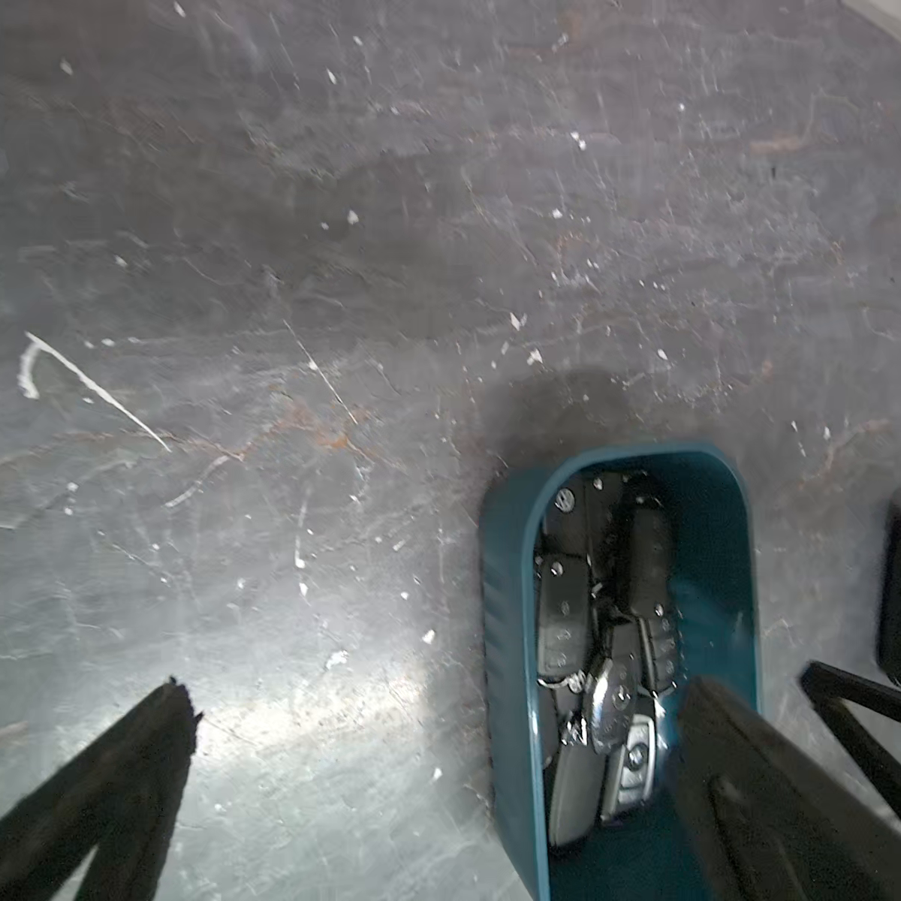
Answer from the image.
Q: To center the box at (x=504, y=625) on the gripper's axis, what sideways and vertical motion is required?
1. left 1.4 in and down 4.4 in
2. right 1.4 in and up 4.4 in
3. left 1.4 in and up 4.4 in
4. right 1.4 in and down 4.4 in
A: 4
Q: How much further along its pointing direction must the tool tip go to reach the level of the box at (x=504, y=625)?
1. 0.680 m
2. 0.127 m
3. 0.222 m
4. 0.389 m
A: 2
